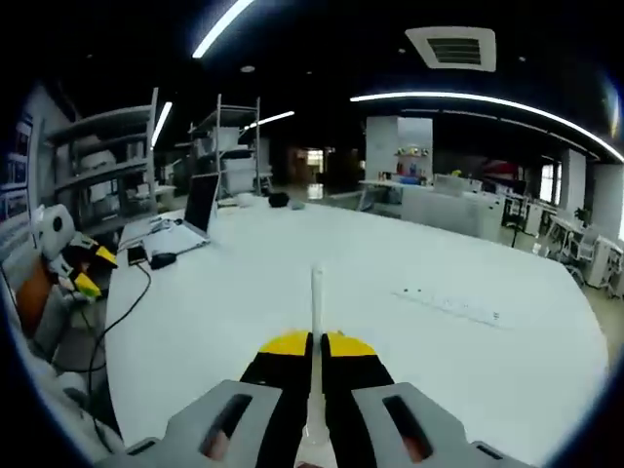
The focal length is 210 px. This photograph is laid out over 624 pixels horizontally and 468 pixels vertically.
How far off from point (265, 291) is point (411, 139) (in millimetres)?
3974

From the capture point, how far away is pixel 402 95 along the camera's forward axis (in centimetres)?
284.3

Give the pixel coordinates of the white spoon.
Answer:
(317, 292)

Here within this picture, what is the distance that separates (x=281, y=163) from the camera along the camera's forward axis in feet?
16.520

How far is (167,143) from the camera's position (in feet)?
13.430

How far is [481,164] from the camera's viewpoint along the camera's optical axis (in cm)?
346.2

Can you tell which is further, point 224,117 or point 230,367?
point 224,117

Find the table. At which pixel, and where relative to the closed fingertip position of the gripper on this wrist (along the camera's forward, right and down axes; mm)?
[234, 292], offset (288, -192, 71)

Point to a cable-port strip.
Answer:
[454,303]

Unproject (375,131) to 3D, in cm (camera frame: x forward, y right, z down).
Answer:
(481.7, 156.5, -277.7)

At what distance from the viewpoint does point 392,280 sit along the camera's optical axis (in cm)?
46.2

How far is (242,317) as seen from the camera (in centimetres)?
34.5

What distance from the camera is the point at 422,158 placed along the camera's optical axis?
3259 mm

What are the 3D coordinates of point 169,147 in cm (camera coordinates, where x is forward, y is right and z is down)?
(414.8, -400.0, -238.5)

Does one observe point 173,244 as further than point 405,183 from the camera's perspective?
No

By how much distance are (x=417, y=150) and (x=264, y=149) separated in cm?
365.1

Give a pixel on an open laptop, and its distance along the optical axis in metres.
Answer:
[193,220], 0.771 metres

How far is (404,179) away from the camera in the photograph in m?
3.389

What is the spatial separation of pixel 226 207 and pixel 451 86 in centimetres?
360.8

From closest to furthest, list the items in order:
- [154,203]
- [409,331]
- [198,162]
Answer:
[409,331], [154,203], [198,162]

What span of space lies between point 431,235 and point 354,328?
615 millimetres
